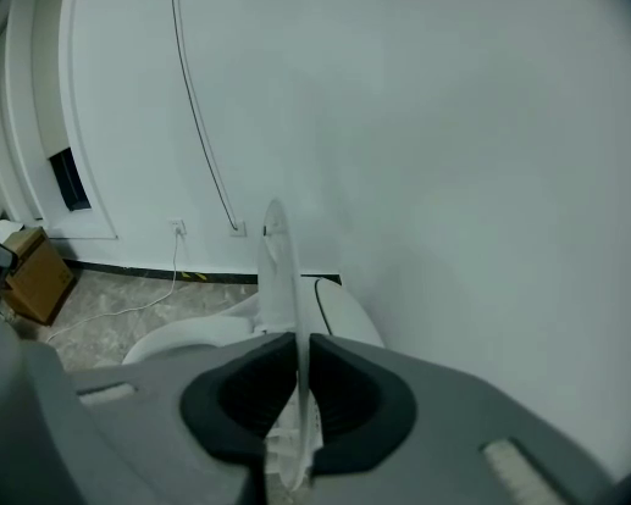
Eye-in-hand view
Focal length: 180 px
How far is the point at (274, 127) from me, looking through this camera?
639 mm
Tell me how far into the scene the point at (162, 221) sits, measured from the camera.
830 mm
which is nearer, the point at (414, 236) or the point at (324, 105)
the point at (414, 236)
